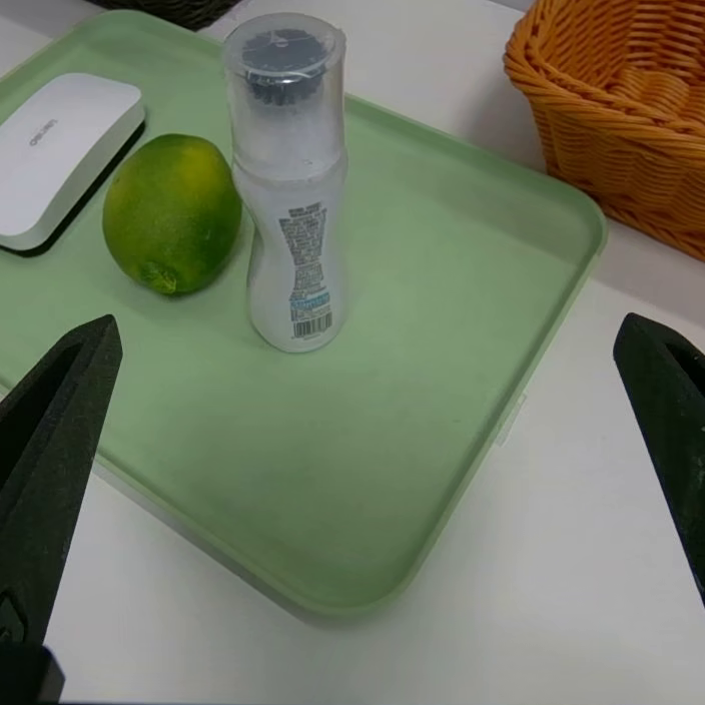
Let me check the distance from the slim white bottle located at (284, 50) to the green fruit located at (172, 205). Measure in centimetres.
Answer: roughly 11.2cm
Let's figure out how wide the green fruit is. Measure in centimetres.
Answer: roughly 6.3cm
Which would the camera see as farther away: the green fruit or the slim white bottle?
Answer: the green fruit
